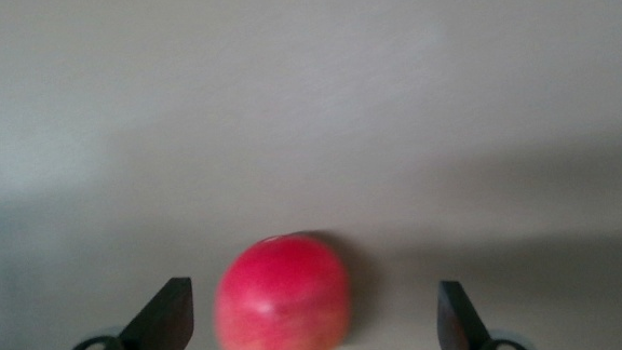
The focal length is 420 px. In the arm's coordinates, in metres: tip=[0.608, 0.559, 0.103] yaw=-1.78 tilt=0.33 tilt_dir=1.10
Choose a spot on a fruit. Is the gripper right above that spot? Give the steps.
Fruit: pixel (283, 305)
Where the gripper would land: (379, 226)
Offset right in the picture ≈ -0.033 m
Offset up in the picture ≈ -0.024 m
Picture right, in the arm's axes = (cos(yaw), sin(yaw)) = (cos(-1.78), sin(-1.78)) = (-0.208, -0.978)
Picture up, in the arm's axes = (-sin(yaw), cos(yaw)) = (0.978, -0.208)
Move = offset right * picture right + offset up * picture up = -0.033 * (-0.208, -0.978) + (-0.024) * (0.978, -0.208) = (-0.017, 0.037) m
Goal = tip + move = (0.608, 0.559) + (-0.017, 0.037) = (0.591, 0.596) m
Distance to move = sqrt((-0.017)^2 + 0.037^2) = 0.041 m
Lined up (within 0.02 m)? 0.041 >= 0.02, so no
